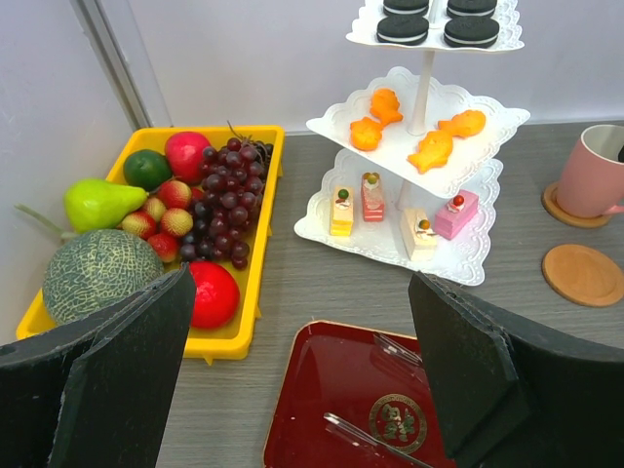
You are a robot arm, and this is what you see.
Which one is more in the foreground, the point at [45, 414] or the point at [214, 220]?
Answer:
The point at [45, 414].
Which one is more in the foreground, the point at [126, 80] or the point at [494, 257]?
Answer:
The point at [494, 257].
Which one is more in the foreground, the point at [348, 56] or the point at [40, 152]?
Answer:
The point at [40, 152].
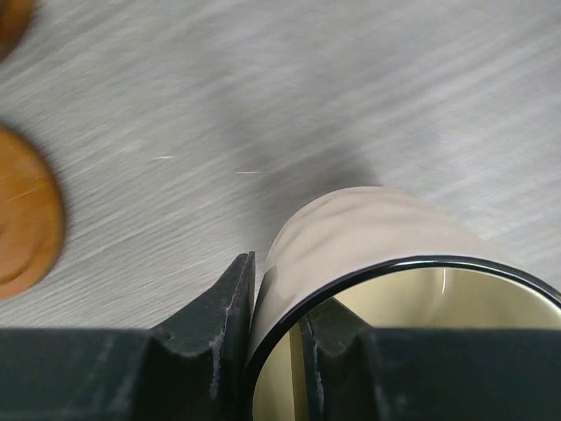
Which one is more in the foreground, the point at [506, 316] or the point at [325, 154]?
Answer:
The point at [506, 316].
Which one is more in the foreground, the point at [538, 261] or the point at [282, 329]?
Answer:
The point at [282, 329].
